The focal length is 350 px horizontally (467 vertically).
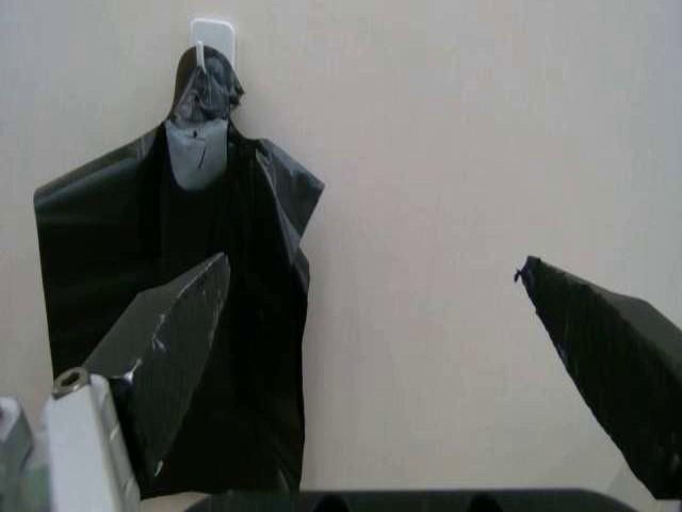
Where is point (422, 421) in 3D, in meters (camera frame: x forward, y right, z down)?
(0.436, 0.109, 0.154)

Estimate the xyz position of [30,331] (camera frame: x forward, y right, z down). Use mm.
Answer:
(439, -390, 69)

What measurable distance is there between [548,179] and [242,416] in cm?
40.6

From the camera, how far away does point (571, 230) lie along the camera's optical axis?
403mm

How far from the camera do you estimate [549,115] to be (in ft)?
1.27

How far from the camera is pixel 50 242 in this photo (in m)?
0.34

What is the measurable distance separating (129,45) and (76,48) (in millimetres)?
62

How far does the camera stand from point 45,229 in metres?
0.33

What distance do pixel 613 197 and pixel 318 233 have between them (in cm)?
34.5

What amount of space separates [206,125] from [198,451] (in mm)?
288

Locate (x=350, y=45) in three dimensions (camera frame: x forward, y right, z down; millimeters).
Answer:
(386, 16, -179)

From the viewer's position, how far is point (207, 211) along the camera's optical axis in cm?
38.0

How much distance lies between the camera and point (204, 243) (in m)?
0.39

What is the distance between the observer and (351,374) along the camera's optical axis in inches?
16.97

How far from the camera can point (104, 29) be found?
39.2 centimetres

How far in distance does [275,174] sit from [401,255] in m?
0.17

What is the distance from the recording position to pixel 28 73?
1.310 ft

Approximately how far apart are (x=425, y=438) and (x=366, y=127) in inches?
11.72
